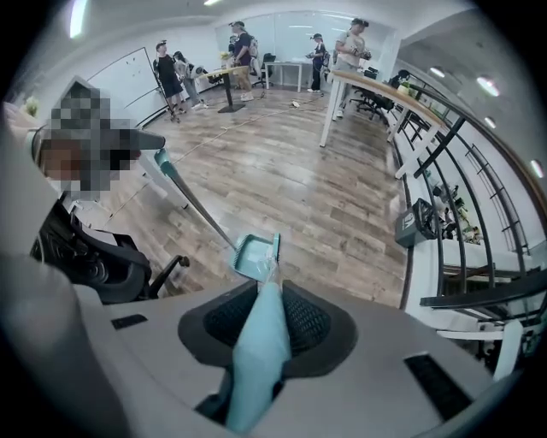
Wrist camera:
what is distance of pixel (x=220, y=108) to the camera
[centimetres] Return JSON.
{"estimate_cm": 199.3}
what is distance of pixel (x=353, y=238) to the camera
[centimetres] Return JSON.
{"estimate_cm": 79.7}
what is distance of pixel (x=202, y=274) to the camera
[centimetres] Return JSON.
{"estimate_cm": 72.5}
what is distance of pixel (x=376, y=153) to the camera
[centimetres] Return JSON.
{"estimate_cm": 123.2}
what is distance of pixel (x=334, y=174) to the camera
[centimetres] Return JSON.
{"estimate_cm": 105.6}
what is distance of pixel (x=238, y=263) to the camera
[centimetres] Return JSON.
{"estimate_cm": 73.1}
